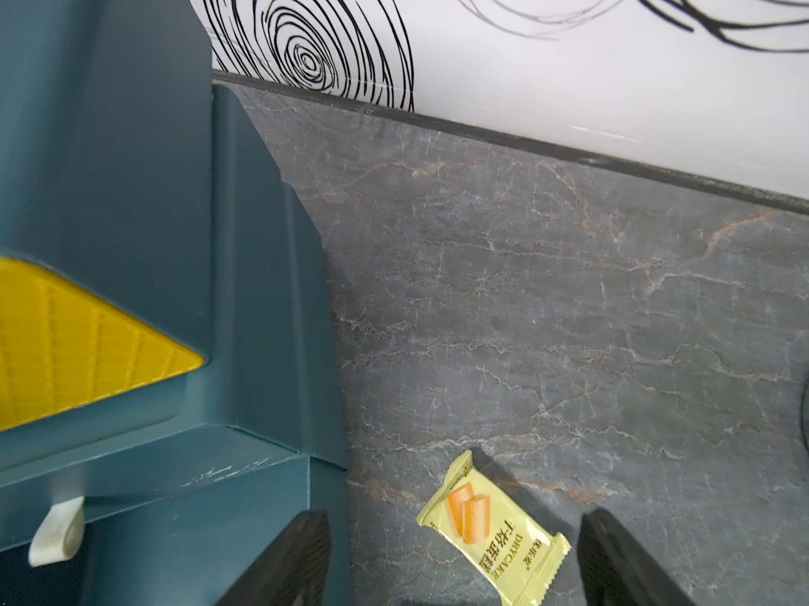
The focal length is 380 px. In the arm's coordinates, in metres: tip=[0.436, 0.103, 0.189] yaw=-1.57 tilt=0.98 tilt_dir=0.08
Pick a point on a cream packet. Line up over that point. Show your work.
Cream packet: at (488, 536)
Going straight down, the gripper lands at: (483, 538)
Gap right in the picture ≈ 0.004 m
Gap up in the picture ≈ 0.001 m
Picture right, in the arm's axes = (cos(yaw), sin(yaw)) = (cos(-1.57), sin(-1.57)) = (0.001, -1.000)
Picture up, in the arm's axes = (-sin(yaw), cos(yaw)) = (1.000, 0.001)
Move = gap right · picture right + gap up · picture up = 0.004 · (0.001, -1.000) + 0.001 · (1.000, 0.001) = (0.001, -0.004) m
Target = tip + move = (0.436, 0.103) + (0.001, -0.004) = (0.437, 0.099) m
Distance to move = √(0.001² + (-0.004)²) = 0.004 m
Lined up before moving (within 0.02 m)? 0.004 < 0.02, so yes
